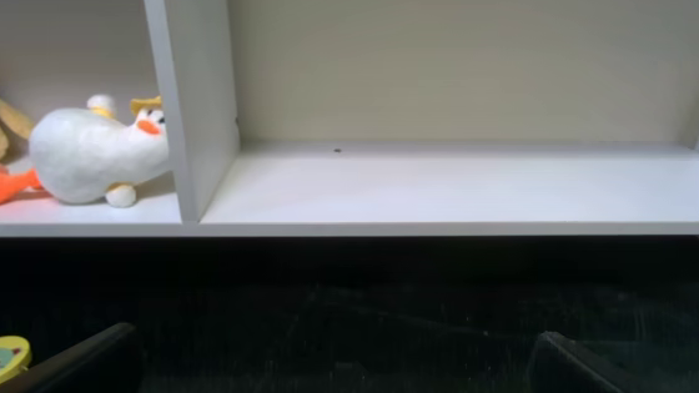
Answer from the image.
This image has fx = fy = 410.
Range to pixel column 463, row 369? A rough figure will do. Pixel column 463, row 369 sits about 300 millimetres away.
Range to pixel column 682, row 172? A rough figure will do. Pixel column 682, row 172 sits about 424 millimetres away.
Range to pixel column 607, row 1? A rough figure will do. Pixel column 607, row 1 sits about 440 millimetres away.
